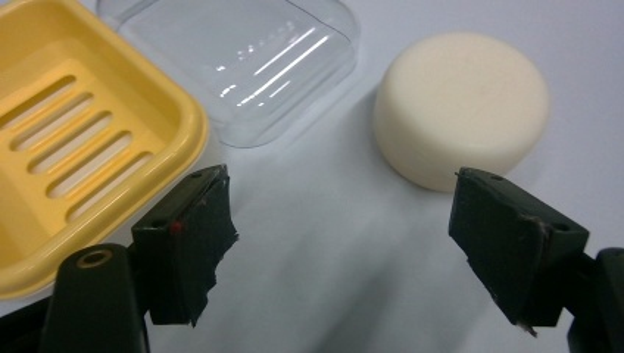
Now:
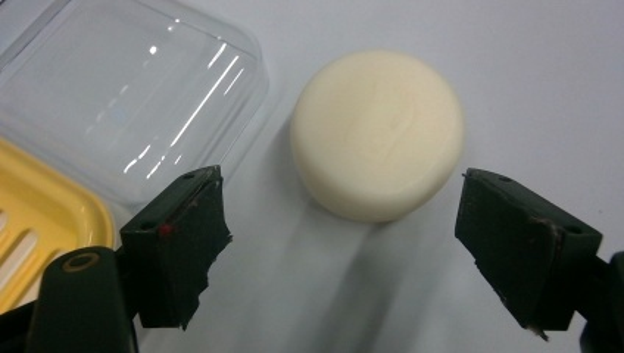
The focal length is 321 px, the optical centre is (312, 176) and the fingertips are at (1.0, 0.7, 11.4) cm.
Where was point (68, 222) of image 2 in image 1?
[165, 127]
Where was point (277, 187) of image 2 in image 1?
[352, 143]
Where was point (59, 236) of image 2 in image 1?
[152, 140]
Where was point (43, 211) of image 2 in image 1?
[145, 116]
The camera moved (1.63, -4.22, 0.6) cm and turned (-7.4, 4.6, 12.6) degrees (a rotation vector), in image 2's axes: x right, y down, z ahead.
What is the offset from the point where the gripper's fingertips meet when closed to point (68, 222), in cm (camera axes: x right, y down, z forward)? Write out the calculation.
In image 1: (165, 127)
Lens distortion: small
Without the rotation = (165, 127) rotated by (7.4, -4.6, -12.6) degrees = (116, 120)
Parallax in y = 120 - 222 = -102 px
Pixels from centre = 120 - 176 = -56 px
Depth = (focal length * move down - pixels from centre * move ahead) / parallax = (321 * (-4.22) - (-56) * 0.6) / (-102) = (-1354.62 - (-33.6)) / (-102) = -1321.02 / (-102) = 13.0 cm
Right of the camera = (x - centre x) * depth / focal length = (68 - 312) * 13.0 / 321 = -9.9 cm
Down from the camera = (y - centre y) * depth / focal length = (222 - 176) * 13.0 / 321 = 1.9 cm
From the fingertips = (right, down, depth) - fingertips = (-9.9, 1.9, 13.0) - (1.0, 0.7, 11.4) = (-10.9, 1.2, 1.6) cm
Between the fingers? no
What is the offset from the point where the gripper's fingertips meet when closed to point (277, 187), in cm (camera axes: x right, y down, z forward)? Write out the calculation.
In image 1: (352, 143)
Lens distortion: small
Without the rotation = (352, 143) rotated by (7.4, -4.6, -12.6) degrees = (314, 96)
Parallax in y = 96 - 187 = -91 px
Pixels from centre = 96 - 176 = -80 px
Depth = (focal length * move down - pixels from centre * move ahead) / parallax = (321 * (-4.22) - (-80) * 0.6) / (-91) = (-1354.62 - (-48)) / (-91) = -1306.62 / (-91) = 14.4 cm
Right of the camera = (x - centre x) * depth / focal length = (277 - 312) * 14.4 / 321 = -1.6 cm
Down from the camera = (y - centre y) * depth / focal length = (187 - 176) * 14.4 / 321 = 0.5 cm
From the fingertips = (right, down, depth) - fingertips = (-1.6, 0.5, 14.4) - (1.0, 0.7, 11.4) = (-2.6, -0.2, 3.0) cm
Between the fingers? no
